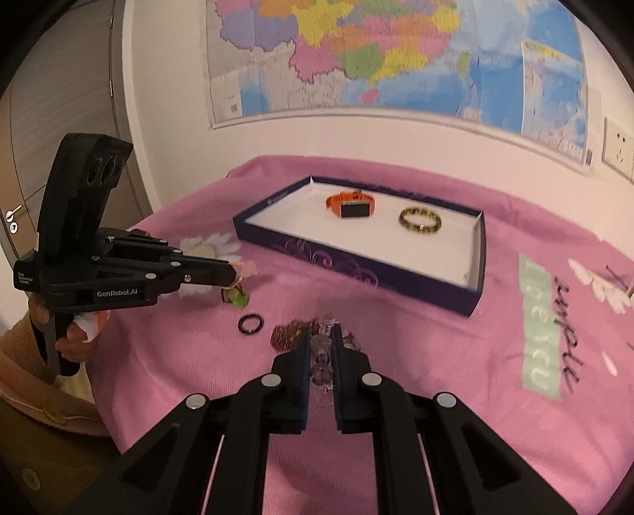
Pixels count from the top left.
Operator: Compute the depth of the green stone seen at (236, 297) in camera coordinates. Answer in cm. No need to be exact. Say it as you would aloud.
Robot: twenty-two centimetres
Operator: Roughly how far is the green stone seen at (236, 297) from the point at (164, 331) in the actual scene (cm)? No need to be exact. Say it as you would aloud.
Robot: eight centimetres
Operator: At what distance from the camera does the orange watch seen at (351, 204) appear (cm)? No need to be exact. Say it as you would aloud.
Robot: thirty-two centimetres
